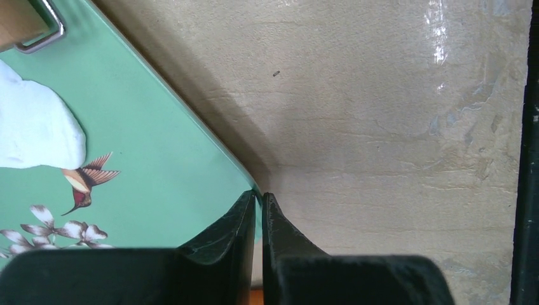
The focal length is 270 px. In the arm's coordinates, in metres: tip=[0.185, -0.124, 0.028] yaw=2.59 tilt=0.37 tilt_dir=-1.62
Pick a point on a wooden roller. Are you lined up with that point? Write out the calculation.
Wooden roller: pixel (23, 25)
Where the gripper would land: (266, 177)
Error right in the image ≈ -0.108 m
Error up in the image ≈ 0.084 m
Image right, in the arm's axes = (cos(yaw), sin(yaw)) = (cos(2.59), sin(2.59)) = (-0.852, 0.524)
Image up, in the arm's axes = (-sin(yaw), cos(yaw)) = (-0.524, -0.852)
Move = error right * image right + error up * image up = -0.108 * (-0.852, 0.524) + 0.084 * (-0.524, -0.852) = (0.048, -0.128) m
Target = tip + move = (0.185, -0.124) + (0.048, -0.128) = (0.233, -0.252) m
Length of the move = sqrt(0.048^2 + (-0.128)^2) = 0.137 m
Lined up (within 0.02 m)? 0.137 >= 0.02, so no
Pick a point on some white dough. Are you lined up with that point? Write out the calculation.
White dough: pixel (42, 133)
Where the gripper would land: (266, 177)
Error right in the image ≈ -0.138 m
Error up in the image ≈ 0.022 m
Image right, in the arm's axes = (cos(yaw), sin(yaw)) = (cos(2.59), sin(2.59)) = (-0.852, 0.524)
Image up, in the arm's axes = (-sin(yaw), cos(yaw)) = (-0.524, -0.852)
Move = error right * image right + error up * image up = -0.138 * (-0.852, 0.524) + 0.022 * (-0.524, -0.852) = (0.106, -0.091) m
Target = tip + move = (0.185, -0.124) + (0.106, -0.091) = (0.291, -0.215) m
Length of the move = sqrt(0.106^2 + (-0.091)^2) = 0.140 m
Lined up (within 0.02 m)? 0.140 >= 0.02, so no
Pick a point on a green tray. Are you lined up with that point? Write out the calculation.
Green tray: pixel (182, 180)
Where the gripper would land: (266, 177)
Error right in the image ≈ -0.053 m
Error up in the image ≈ -0.006 m
Image right, in the arm's axes = (cos(yaw), sin(yaw)) = (cos(2.59), sin(2.59)) = (-0.852, 0.524)
Image up, in the arm's axes = (-sin(yaw), cos(yaw)) = (-0.524, -0.852)
Move = error right * image right + error up * image up = -0.053 * (-0.852, 0.524) + (-0.006) * (-0.524, -0.852) = (0.048, -0.023) m
Target = tip + move = (0.185, -0.124) + (0.048, -0.023) = (0.233, -0.147) m
Length of the move = sqrt(0.048^2 + (-0.023)^2) = 0.053 m
Lined up (within 0.02 m)? 0.053 >= 0.02, so no
